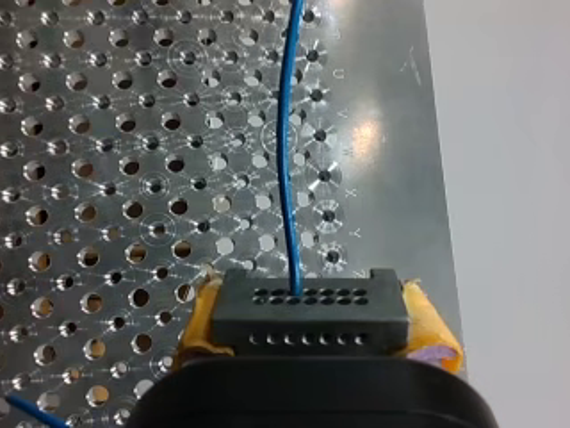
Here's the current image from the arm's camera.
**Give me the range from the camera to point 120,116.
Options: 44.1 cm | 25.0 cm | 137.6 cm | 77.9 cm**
25.0 cm

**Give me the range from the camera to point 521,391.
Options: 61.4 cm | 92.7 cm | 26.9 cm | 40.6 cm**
26.9 cm

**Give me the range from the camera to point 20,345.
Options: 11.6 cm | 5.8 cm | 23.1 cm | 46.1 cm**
23.1 cm

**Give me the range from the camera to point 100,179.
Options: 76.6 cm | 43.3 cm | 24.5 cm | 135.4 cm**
24.5 cm

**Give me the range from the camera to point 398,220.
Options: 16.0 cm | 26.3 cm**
26.3 cm

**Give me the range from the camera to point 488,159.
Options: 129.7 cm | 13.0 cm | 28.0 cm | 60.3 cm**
28.0 cm

